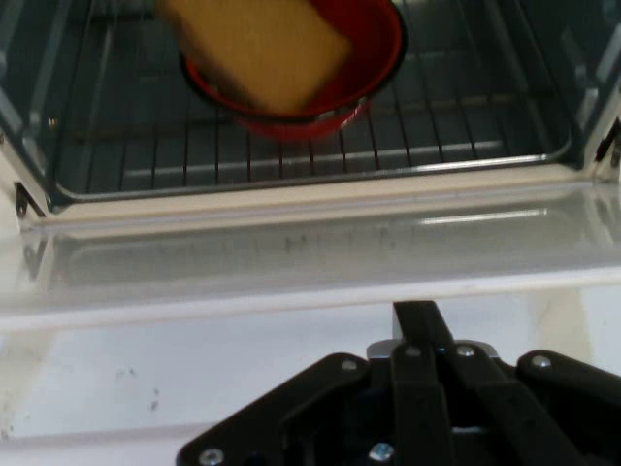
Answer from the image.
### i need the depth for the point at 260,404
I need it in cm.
11.8cm

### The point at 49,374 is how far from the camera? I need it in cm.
40.8cm

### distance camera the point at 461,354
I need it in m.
0.137m

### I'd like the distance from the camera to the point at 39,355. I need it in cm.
41.6cm

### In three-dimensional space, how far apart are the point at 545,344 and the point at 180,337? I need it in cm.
24.4cm

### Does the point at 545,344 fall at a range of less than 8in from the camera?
no

